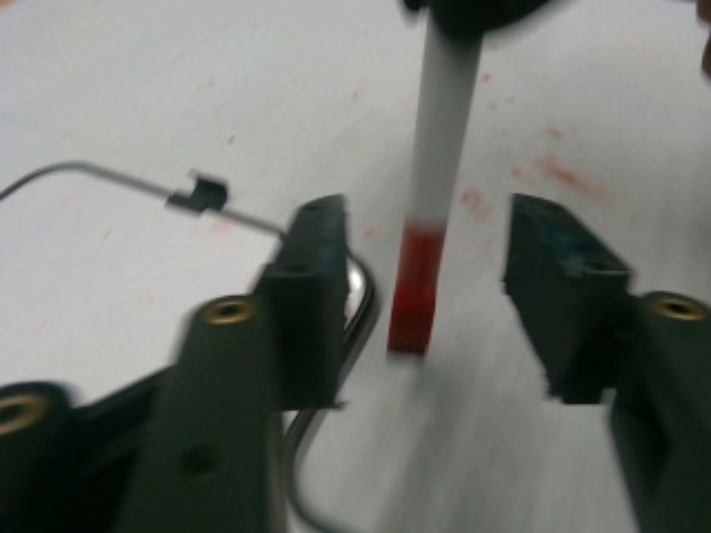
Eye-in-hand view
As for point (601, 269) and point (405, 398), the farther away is point (405, 398).
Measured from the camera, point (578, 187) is eight inches away.
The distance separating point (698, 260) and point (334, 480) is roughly six inches.
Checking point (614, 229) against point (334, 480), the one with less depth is point (334, 480).
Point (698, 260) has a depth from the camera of seven inches.
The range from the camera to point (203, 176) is eight inches.
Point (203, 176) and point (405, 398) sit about five inches from each other.
